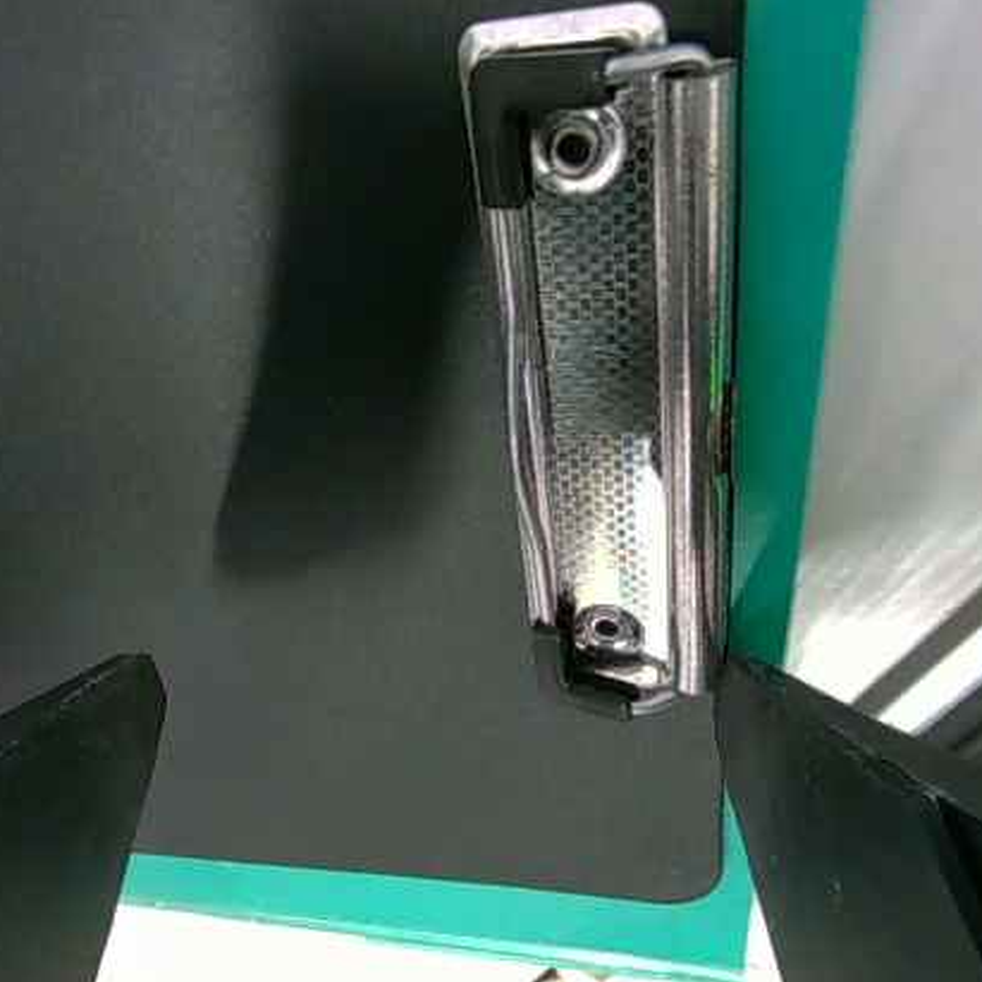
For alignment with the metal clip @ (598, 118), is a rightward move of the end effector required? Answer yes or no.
Yes
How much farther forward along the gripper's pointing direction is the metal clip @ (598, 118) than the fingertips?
19 mm forward.
